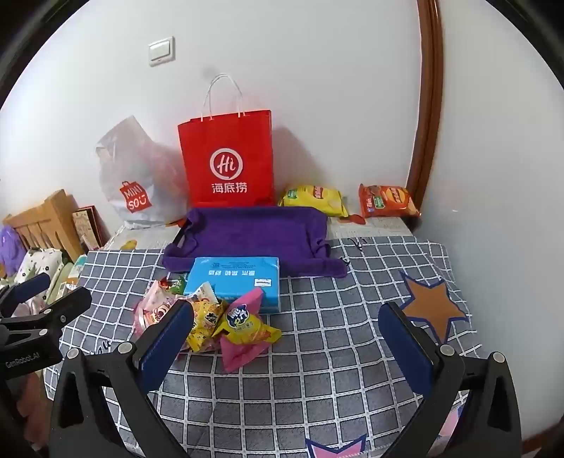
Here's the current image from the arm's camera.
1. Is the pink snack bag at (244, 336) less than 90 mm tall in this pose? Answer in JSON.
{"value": true}
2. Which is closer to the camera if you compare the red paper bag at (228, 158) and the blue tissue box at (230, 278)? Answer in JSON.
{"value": "blue tissue box"}
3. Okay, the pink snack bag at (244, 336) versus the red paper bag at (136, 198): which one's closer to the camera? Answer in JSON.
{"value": "pink snack bag"}
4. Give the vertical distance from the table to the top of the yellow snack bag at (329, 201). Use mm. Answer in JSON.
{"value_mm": 50}
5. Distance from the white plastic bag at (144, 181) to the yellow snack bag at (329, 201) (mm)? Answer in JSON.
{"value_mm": 500}
